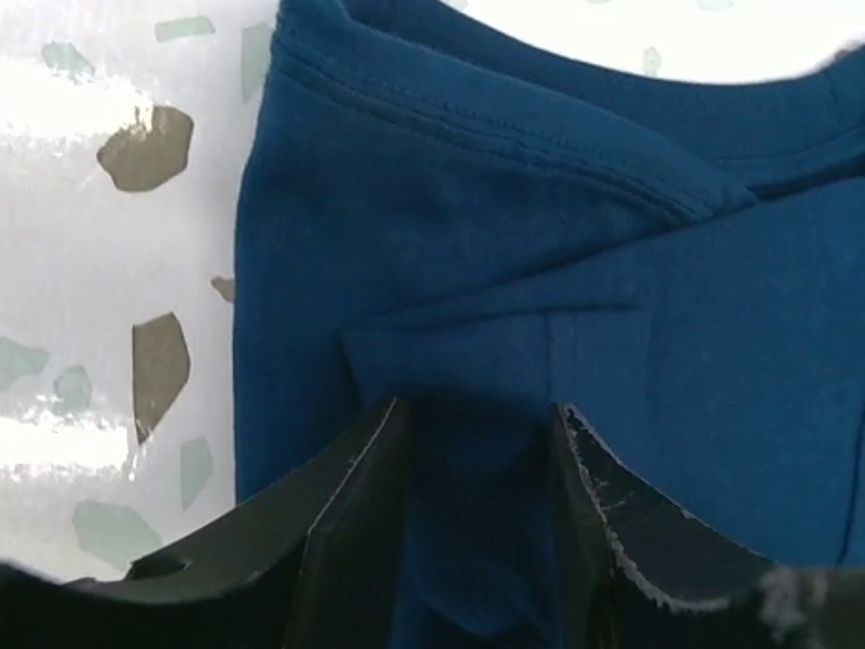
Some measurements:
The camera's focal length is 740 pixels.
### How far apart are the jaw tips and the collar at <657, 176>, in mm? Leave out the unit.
66

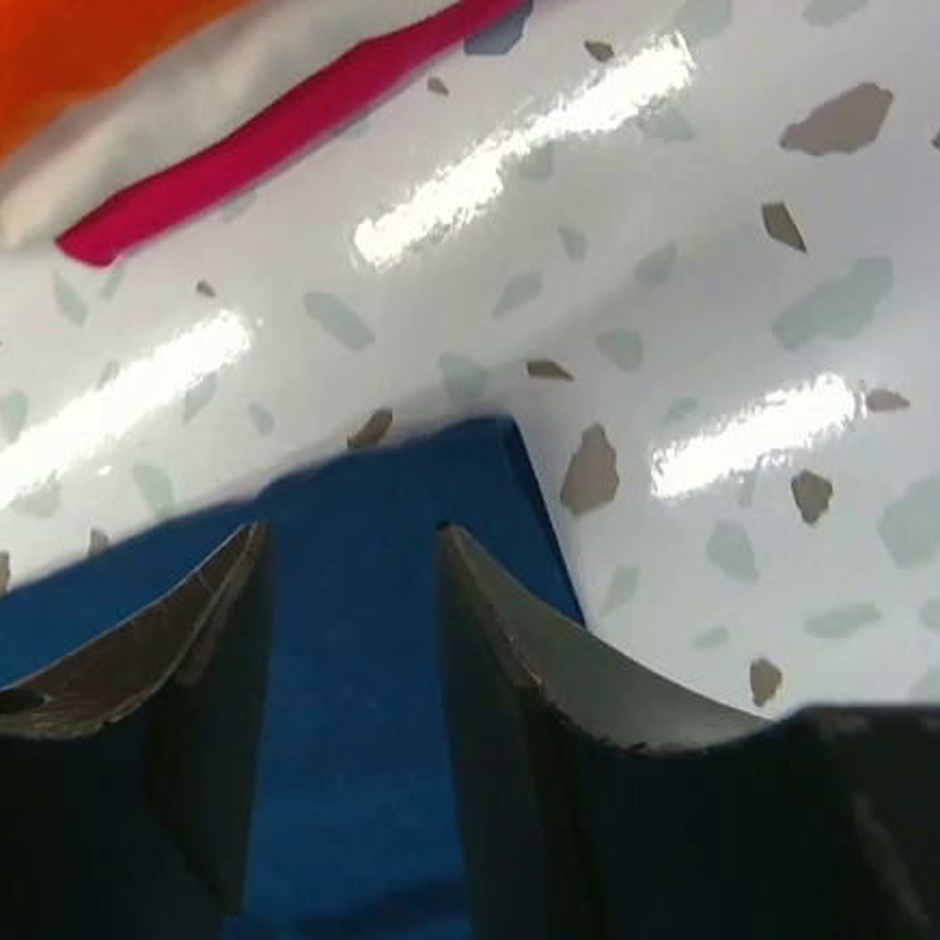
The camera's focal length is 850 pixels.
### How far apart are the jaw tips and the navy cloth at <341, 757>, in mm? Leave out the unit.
112

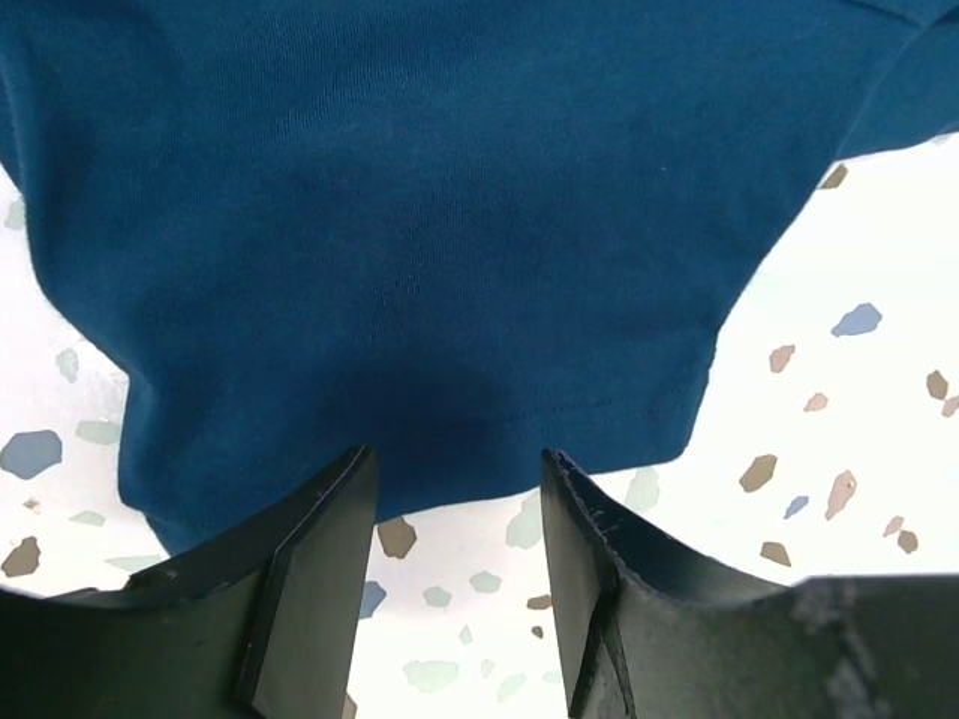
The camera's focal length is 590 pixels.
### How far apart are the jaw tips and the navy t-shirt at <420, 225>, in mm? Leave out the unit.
60

